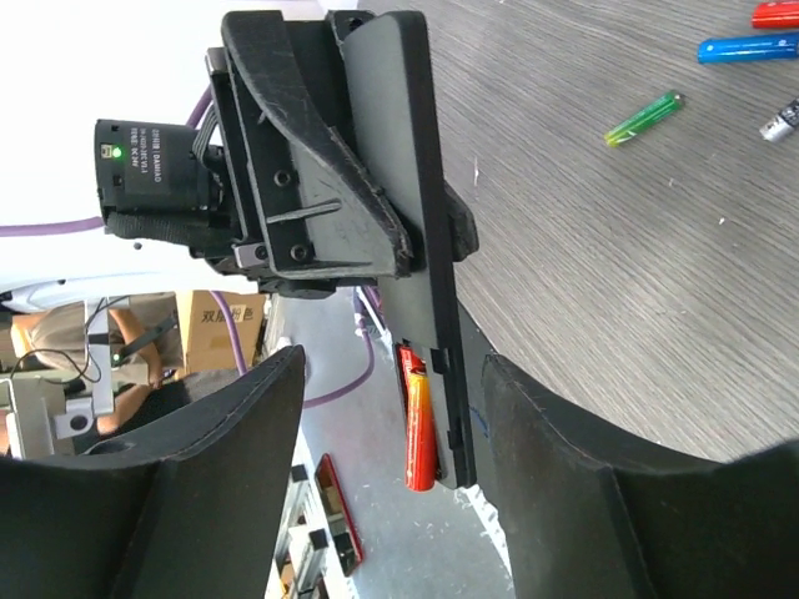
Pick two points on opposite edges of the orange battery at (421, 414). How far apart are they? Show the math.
True size ~ 4.2 cm
Endpoints: (421, 372), (421, 491)
Apparent size = 491 - 372 = 119 px
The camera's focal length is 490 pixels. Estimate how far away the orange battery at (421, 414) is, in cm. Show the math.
Distance from the camera = focal length * true size / apparent size = 490 * 4.2 / 119 = 17.3 cm
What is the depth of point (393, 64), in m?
0.13
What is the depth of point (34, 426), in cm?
63.2
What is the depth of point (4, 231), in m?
0.31
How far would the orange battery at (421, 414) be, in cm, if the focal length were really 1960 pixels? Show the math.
Distance from the camera = focal length * true size / apparent size = 1960 * 4.2 / 119 = 69.2 cm
